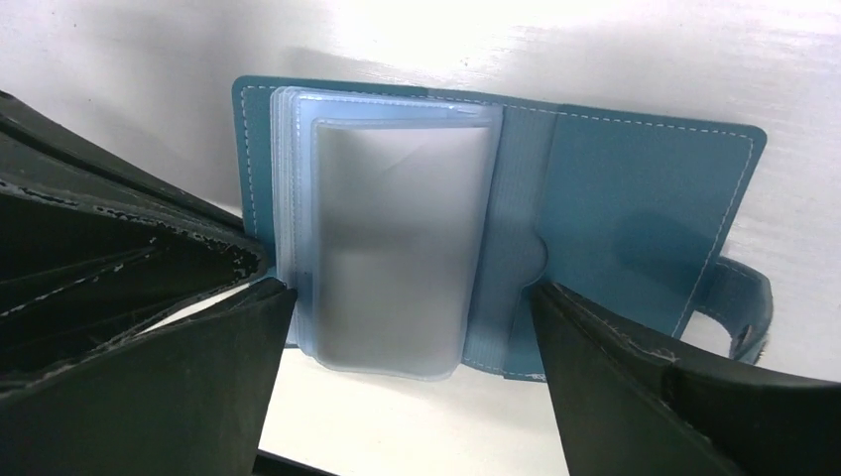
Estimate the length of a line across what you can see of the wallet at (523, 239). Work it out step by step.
Actual size ≈ 15.2 cm
Endpoints: (244, 220), (720, 253)
Size in pixels = sqrt((720 - 244)^2 + (253 - 220)^2) = 477 px
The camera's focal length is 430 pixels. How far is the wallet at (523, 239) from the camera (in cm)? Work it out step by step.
Depth = focal length * actual size / size in pixels = 430 * 15.2 / 477 = 13.7 cm
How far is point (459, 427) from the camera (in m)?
0.195
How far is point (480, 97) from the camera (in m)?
0.139
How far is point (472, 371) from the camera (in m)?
0.182
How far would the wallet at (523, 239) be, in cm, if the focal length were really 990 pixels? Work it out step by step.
Depth = focal length * actual size / size in pixels = 990 * 15.2 / 477 = 31.5 cm
